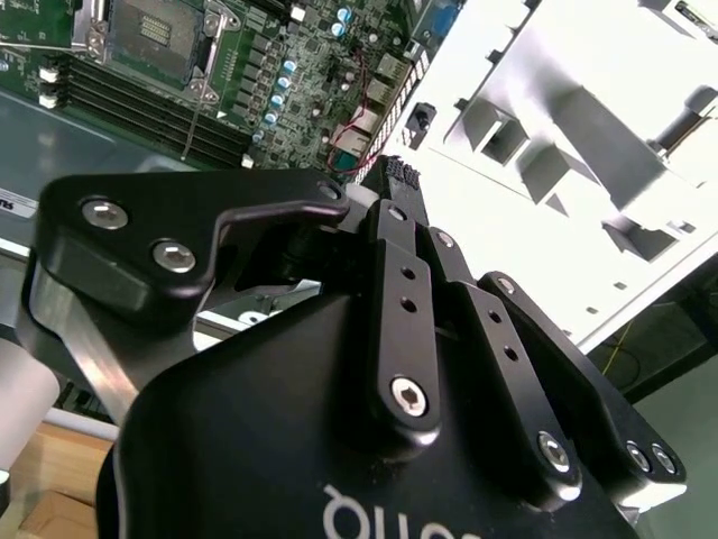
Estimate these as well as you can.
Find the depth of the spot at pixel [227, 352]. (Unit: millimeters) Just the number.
69
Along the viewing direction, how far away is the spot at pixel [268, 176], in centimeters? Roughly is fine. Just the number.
11
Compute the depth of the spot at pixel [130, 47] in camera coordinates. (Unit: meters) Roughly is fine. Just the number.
0.31
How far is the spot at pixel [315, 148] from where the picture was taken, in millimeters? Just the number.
351
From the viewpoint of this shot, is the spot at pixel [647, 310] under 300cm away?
Yes.
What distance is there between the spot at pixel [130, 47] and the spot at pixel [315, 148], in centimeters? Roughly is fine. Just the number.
15
